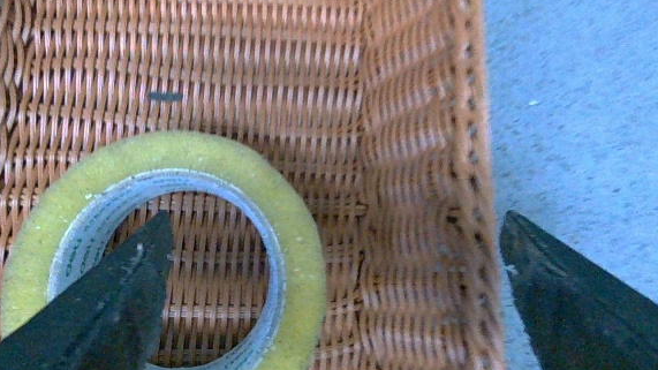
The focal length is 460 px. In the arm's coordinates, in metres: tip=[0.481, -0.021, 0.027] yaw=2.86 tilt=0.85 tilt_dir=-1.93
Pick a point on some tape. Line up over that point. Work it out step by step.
Tape: pixel (65, 234)
Spot straight below the gripper: (292, 240)
Error right in the picture: about -0.079 m
Error up in the picture: about -0.001 m
Picture right, in the arm's axes = (cos(yaw), sin(yaw)) = (cos(2.86), sin(2.86)) = (-0.961, 0.278)
Picture up, in the arm's axes = (-sin(yaw), cos(yaw)) = (-0.278, -0.961)
Move = error right * picture right + error up * picture up = -0.079 * (-0.961, 0.278) + (-0.001) * (-0.278, -0.961) = (0.076, -0.021) m
Goal = tip + move = (0.481, -0.021) + (0.076, -0.021) = (0.557, -0.042) m
Length of the move = sqrt(0.076^2 + (-0.021)^2) = 0.079 m
Lined up to begin with (within 0.02 m)? 0.079 >= 0.02, so no
